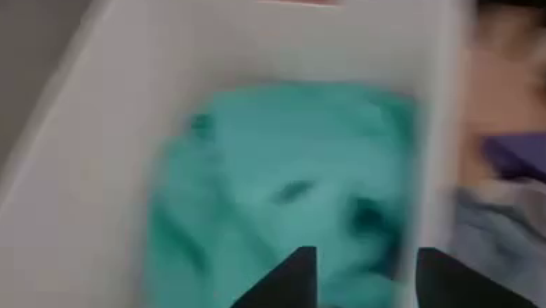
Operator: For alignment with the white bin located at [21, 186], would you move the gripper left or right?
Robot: Pretty sure it's left.
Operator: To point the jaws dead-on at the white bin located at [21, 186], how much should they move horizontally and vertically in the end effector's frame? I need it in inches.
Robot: Shift 9.0in left and 2.0in down.
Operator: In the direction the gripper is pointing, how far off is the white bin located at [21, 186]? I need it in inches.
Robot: About 7.9in, forward only.
